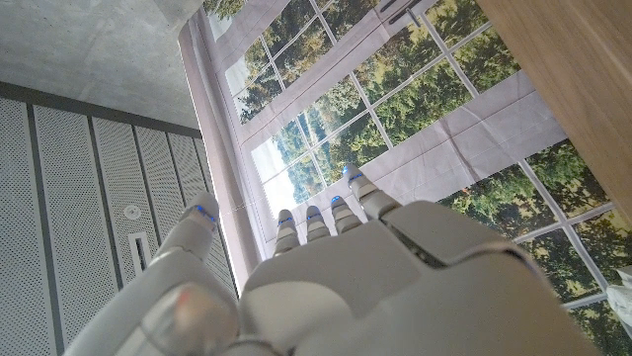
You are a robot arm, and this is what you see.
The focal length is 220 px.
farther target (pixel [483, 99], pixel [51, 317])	pixel [51, 317]
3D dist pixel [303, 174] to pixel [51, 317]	103.1 centimetres
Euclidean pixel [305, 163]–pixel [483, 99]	43.9 centimetres
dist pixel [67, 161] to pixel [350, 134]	129.8 centimetres
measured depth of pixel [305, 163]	65.3 centimetres
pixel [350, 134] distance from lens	59.8 centimetres
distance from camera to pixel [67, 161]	101.9 centimetres
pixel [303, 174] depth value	65.3 centimetres
